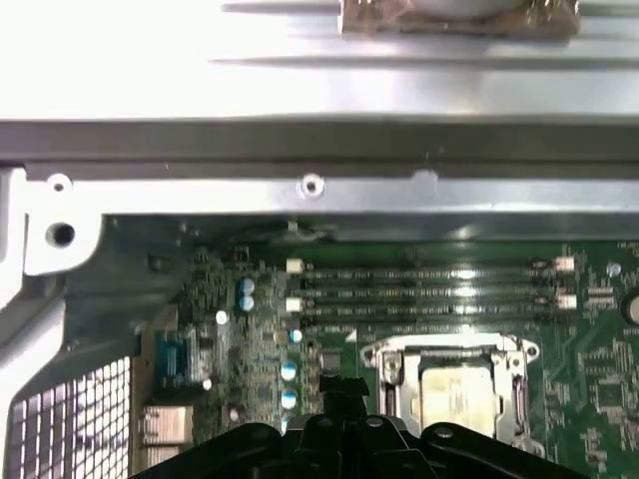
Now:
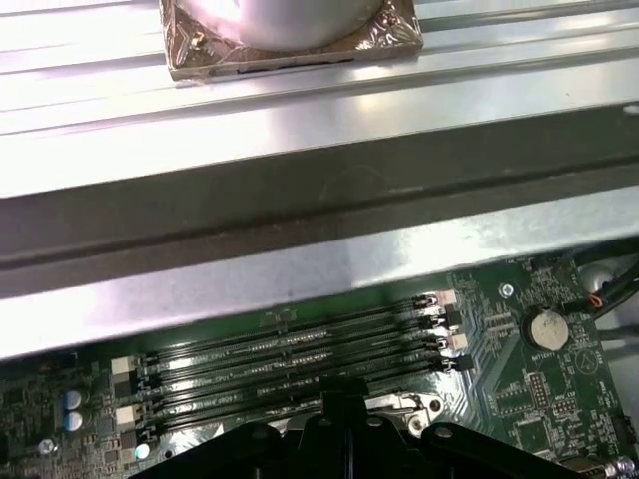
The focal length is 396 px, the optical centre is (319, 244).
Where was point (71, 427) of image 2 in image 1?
[245, 307]
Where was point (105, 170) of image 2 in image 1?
[275, 103]
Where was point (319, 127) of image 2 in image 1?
[465, 94]
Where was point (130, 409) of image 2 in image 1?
[298, 301]
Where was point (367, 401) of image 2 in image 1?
[476, 336]
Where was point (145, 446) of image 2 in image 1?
[298, 333]
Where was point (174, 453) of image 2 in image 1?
[317, 344]
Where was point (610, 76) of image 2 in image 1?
out of view
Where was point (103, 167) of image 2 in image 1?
[274, 100]
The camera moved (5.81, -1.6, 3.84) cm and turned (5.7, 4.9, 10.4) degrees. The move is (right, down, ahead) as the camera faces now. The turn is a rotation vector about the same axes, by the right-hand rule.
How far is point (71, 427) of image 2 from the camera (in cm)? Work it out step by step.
Match in image 1: (245, 307)
Lens distortion: small
Corrected for the turn = (245, 307) rotated by (-5.7, -4.9, -10.4) degrees = (224, 366)
Disparity in x = 224 - 71 = 153 px
Pixels from centre = 224 - 319 = -95 px
Depth = (focal length * move right - pixels from centre * move ahead) / disparity = (396 * 5.81 - (-95) * 3.84) / 153 = (2300.76 - (-364.8)) / 153 = 2665.56 / 153 = 17.4 cm
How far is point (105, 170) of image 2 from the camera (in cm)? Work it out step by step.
Match in image 1: (275, 103)
Lens distortion: small
Corrected for the turn = (275, 103) rotated by (-5.7, -4.9, -10.4) degrees = (221, 157)
Disparity in x = 221 - 105 = 116 px
Pixels from centre = 221 - 319 = -98 px
Depth = (focal length * move right - pixels from centre * move ahead) / disparity = (396 * 5.81 - (-98) * 3.84) / 116 = (2300.76 - (-376.32)) / 116 = 2677.08 / 116 = 23.1 cm
